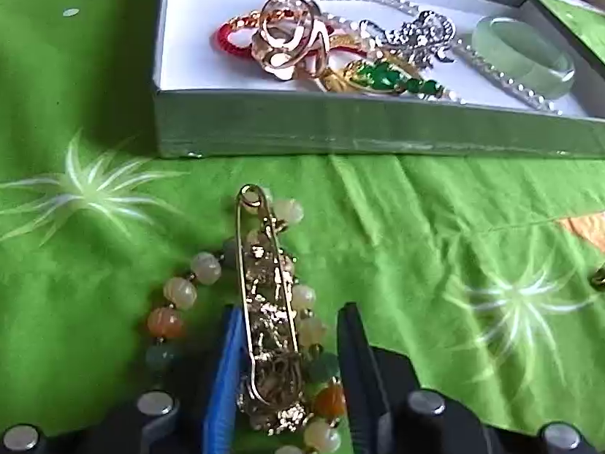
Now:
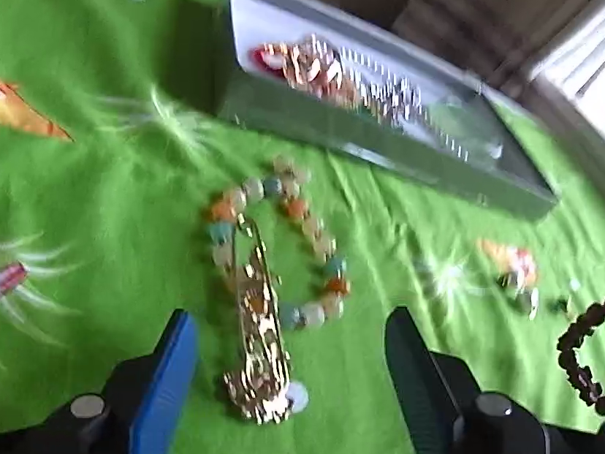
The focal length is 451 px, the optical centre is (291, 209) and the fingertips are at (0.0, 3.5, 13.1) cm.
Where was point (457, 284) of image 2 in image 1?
[538, 310]
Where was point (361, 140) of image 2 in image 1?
[371, 128]
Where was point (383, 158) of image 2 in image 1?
[412, 141]
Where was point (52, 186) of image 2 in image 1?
out of view
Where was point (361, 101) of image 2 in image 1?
[374, 55]
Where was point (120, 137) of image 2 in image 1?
[32, 239]
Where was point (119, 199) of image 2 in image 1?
[32, 339]
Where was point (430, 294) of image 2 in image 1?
[500, 346]
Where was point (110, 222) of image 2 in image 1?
[23, 376]
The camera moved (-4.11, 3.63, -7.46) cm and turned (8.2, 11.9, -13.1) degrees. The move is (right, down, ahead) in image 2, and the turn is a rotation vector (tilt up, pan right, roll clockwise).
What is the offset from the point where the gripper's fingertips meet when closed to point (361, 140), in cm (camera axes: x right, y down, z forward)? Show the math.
In image 1: (371, 128)
Lens distortion: small
Corrected for the turn = (371, 128) rotated by (-8.2, -11.9, 13.1) degrees = (285, 203)
Parallax in x = 285 - 361 = -76 px
Pixels from centre = 285 - 291 = -6 px
Depth = (focal length × move right - pixels from centre × move ahead) / parallax = (451 × (-4.11) - (-6) × (-7.46)) / (-76) = (-1853.61 - 44.76) / (-76) = -1898.37 / (-76) = 25.0 cm
Right of the camera = (x - centre x) × depth / focal length = (361 - 291) × 25.0 / 451 = 3.9 cm
Down from the camera = (y - centre y) × depth / focal length = (140 - 209) × 25.0 / 451 = -3.8 cm
Offset = (right, down, depth) - fingertips = (3.9, -3.8, 25.0) - (0.0, 3.5, 13.1) = (3.9, -7.3, 11.9) cm
If I closed now, would that point be between the fingertips? no
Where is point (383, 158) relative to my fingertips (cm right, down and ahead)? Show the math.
In image 1: (412, 141)
Lens distortion: small
Corrected for the turn = (412, 141) rotated by (-8.2, -11.9, 13.1) degrees = (320, 224)
Parallax in y = 224 - 158 = 66 px
Pixels from centre = 224 - 209 = 15 px
Depth = (focal length × move down - pixels from centre × move ahead) / parallax = (451 × 3.63 - 15 × (-7.46)) / 66 = (1637.13 - (-111.9)) / 66 = 1749.03 / 66 = 26.5 cm
Right of the camera = (x - centre x) × depth / focal length = (383 - 291) × 26.5 / 451 = 5.4 cm
Down from the camera = (y - centre y) × depth / focal length = (158 - 209) × 26.5 / 451 = -3.0 cm
Offset = (right, down, depth) - fingertips = (5.4, -3.0, 26.5) - (0.0, 3.5, 13.1) = (5.4, -6.5, 13.4) cm
If I closed now, would that point be between the fingertips? no
